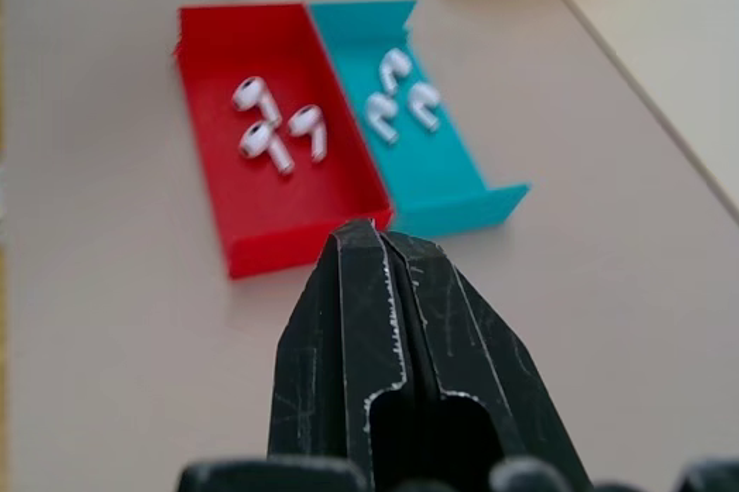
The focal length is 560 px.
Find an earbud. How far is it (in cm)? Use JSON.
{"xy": [258, 141], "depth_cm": 27.8}
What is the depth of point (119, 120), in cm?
28.6
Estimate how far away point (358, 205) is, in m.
0.275
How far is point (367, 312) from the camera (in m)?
0.065
